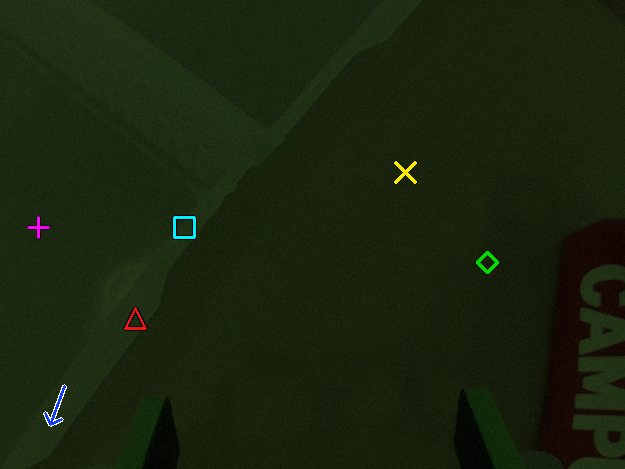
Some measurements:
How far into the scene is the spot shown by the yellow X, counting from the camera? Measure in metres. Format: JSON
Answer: {"estimate_m": 0.283}
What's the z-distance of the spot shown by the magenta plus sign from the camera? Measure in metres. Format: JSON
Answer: {"estimate_m": 0.245}
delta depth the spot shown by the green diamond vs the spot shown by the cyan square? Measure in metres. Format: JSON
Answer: {"estimate_m": 0.095}
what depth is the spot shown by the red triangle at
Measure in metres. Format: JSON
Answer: {"estimate_m": 0.178}
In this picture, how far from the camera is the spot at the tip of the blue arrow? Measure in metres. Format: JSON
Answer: {"estimate_m": 0.163}
